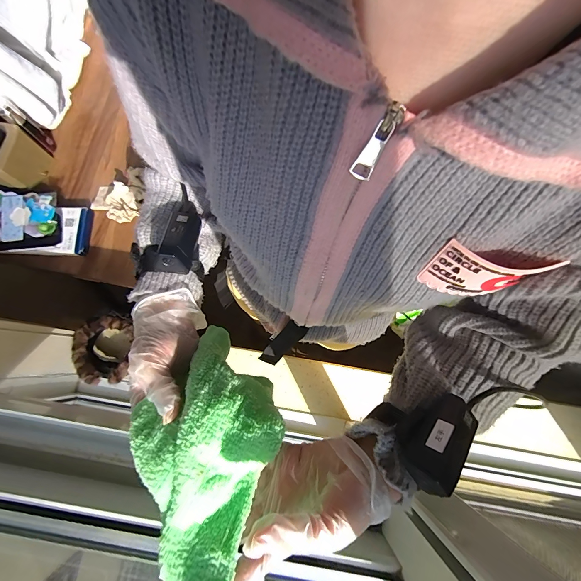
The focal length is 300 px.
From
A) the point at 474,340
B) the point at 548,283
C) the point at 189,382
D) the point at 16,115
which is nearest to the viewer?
the point at 548,283

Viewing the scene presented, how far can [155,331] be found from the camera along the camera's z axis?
0.279 meters

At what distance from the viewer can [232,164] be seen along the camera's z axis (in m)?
0.220

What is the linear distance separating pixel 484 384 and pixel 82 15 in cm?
123.6

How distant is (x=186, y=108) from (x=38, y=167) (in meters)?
0.715

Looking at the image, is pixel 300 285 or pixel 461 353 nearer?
pixel 300 285

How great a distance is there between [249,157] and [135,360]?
7.62 inches

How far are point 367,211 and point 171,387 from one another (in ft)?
0.682

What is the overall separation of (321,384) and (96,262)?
609 mm

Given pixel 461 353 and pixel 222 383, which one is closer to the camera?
pixel 222 383

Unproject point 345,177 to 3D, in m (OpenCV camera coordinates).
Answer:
(0.032, -0.067, 0.177)

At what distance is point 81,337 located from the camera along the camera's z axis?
0.704m

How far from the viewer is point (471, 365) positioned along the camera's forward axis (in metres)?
0.280

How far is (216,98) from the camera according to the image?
191 millimetres

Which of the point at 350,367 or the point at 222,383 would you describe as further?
the point at 350,367

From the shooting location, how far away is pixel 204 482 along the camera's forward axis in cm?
22.4

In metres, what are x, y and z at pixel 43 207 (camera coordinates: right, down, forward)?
(-0.525, -0.177, 0.639)

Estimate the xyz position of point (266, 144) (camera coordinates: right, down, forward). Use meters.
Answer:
(-0.015, -0.093, 0.192)

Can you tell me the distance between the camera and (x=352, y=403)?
762mm

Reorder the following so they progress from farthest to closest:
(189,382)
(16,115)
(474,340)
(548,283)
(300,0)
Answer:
(16,115), (474,340), (189,382), (548,283), (300,0)

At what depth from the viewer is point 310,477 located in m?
0.247

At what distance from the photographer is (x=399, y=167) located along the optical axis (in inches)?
6.45
